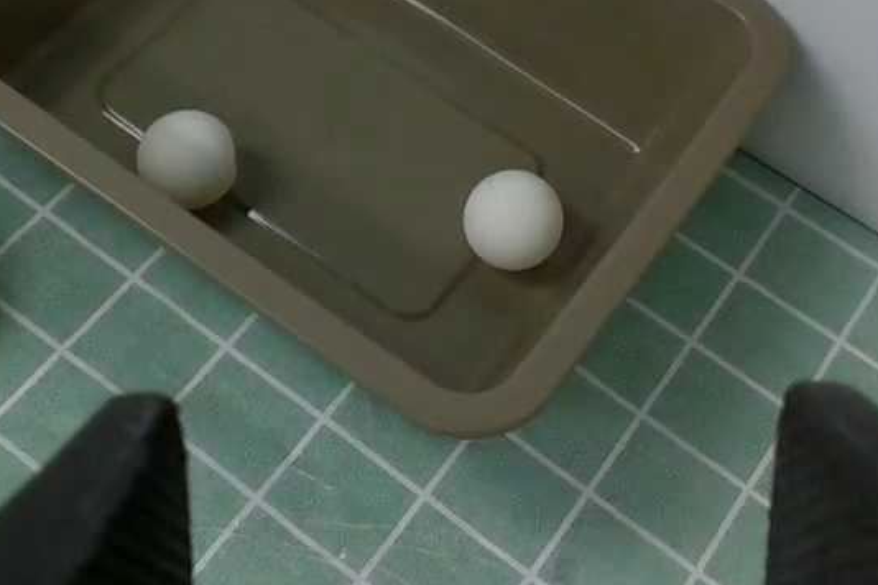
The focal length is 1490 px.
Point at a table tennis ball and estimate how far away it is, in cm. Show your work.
Location: (515, 211)
Opposite edges: (477, 184), (548, 255)
Span in pixels = sqrt((548 - 477)^2 + (255 - 184)^2) = 100 px
True span: about 4.0 cm
Distance = focal length * true span / span in pixels = 1490 * 4.0 / 100 = 59.6 cm
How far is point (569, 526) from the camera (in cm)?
55.3
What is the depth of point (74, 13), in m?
0.652
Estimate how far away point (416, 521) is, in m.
0.547
